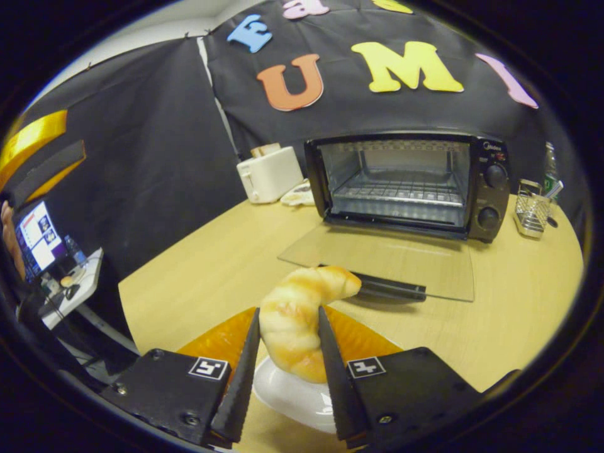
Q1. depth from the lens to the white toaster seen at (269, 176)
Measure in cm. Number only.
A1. 61.8

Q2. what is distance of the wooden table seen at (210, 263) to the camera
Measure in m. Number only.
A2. 0.396

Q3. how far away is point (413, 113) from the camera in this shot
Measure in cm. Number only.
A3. 49.6

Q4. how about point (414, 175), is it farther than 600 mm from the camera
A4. no

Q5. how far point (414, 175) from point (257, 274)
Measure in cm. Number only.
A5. 47.3

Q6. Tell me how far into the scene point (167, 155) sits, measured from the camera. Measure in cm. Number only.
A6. 75.4

